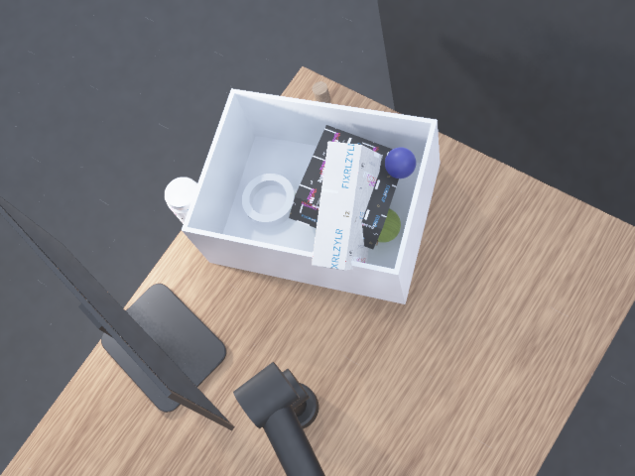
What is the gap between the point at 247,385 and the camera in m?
1.035

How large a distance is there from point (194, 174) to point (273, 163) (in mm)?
824

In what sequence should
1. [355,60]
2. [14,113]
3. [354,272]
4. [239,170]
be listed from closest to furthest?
[354,272], [239,170], [355,60], [14,113]

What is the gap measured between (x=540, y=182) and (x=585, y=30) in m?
0.317

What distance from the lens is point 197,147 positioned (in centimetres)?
242.0

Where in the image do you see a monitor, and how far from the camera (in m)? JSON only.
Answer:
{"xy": [154, 318], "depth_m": 1.523}

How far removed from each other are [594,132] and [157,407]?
1154mm

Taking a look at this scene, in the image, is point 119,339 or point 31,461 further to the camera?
point 31,461

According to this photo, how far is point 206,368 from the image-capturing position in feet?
4.812

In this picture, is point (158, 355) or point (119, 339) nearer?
point (119, 339)

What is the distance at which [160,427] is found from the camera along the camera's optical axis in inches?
57.09

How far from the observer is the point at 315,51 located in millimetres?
2477

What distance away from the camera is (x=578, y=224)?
145.5cm

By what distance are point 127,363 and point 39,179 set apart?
3.896 feet

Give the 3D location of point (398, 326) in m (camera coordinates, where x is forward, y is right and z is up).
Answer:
(1.443, 0.150, -0.164)

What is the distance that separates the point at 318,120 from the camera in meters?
1.503

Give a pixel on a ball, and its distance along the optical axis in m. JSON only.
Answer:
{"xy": [400, 163], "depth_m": 1.384}

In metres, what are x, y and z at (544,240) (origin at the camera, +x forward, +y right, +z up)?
(1.455, 0.423, -0.005)

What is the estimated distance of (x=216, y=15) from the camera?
2599mm
